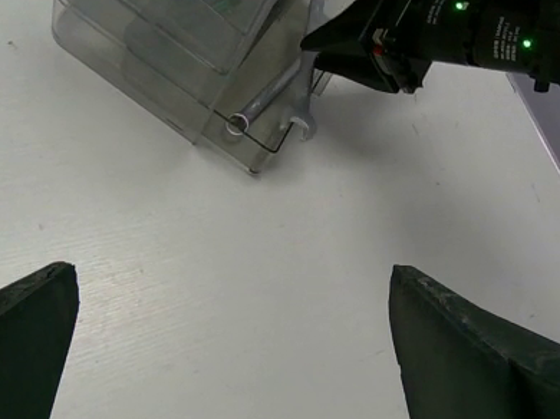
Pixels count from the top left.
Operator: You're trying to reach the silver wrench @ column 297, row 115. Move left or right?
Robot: Right.
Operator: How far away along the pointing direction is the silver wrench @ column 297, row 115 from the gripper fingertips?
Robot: 36.1 cm.
